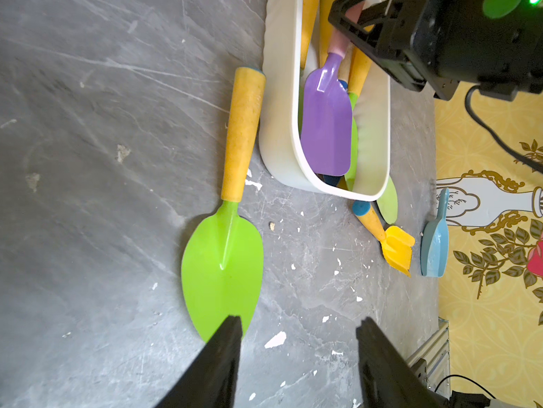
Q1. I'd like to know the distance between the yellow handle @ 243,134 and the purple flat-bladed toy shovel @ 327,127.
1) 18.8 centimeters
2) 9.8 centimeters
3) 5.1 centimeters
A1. 2

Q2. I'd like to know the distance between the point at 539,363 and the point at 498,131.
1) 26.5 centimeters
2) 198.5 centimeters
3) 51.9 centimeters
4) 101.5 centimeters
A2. 3

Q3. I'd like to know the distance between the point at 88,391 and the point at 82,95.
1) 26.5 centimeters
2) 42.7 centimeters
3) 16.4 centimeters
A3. 3

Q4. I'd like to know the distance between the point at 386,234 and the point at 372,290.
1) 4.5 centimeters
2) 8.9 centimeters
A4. 2

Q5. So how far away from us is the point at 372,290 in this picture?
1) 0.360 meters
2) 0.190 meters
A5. 1

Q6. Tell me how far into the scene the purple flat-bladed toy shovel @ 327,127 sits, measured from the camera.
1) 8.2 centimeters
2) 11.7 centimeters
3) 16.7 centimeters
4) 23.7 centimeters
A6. 4

